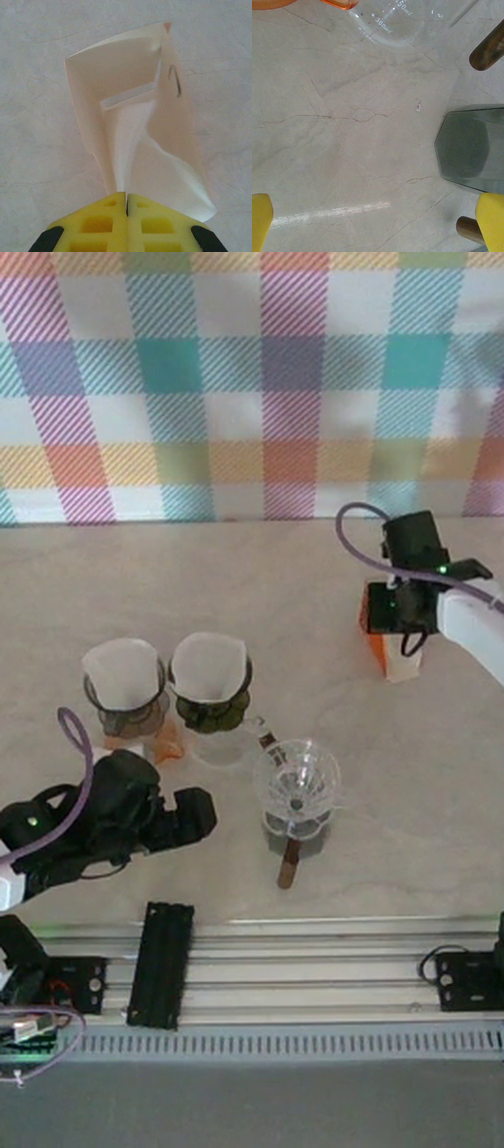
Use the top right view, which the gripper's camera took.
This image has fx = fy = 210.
Q: What's the remaining forward stroke to the wooden handle near (502,38)? Use a full sentence.
A: Looking down the gripper's axis, the fingertips are behind the wooden handle near (502,38) by 101 millimeters.
Q: How should I move — left/right, up/down — so the gripper aims at the wooden handle near (502,38)? Use a full sentence.
A: Before approaching the wooden handle near (502,38), the arm must first move 99 millimeters to the right and 65 millimeters up.
